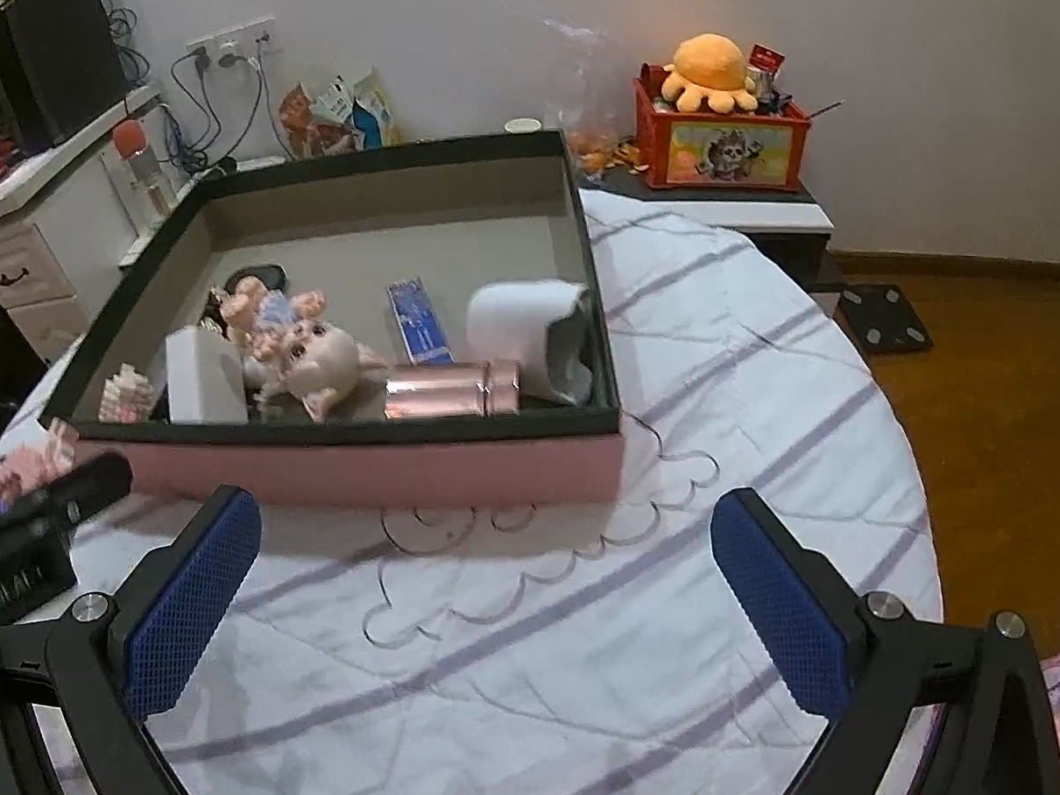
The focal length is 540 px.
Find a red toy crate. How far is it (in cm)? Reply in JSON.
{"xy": [747, 152], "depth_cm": 89.8}
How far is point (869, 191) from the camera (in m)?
1.137
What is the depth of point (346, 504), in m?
0.222
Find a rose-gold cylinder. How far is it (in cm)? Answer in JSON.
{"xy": [427, 389], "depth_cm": 20.8}
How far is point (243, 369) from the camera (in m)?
0.259
